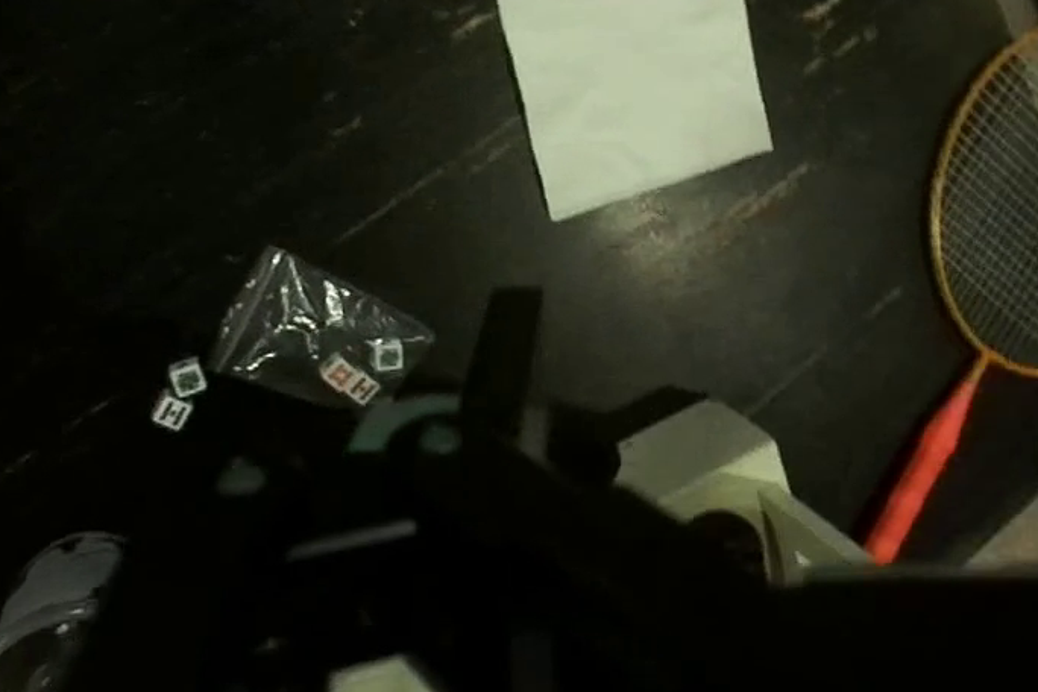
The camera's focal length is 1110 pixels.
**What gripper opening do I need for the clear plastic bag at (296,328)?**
Probably around 2.8in.

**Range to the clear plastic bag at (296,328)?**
25.8in from the camera.

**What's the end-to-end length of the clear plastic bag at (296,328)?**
Best guess, 4.4in.

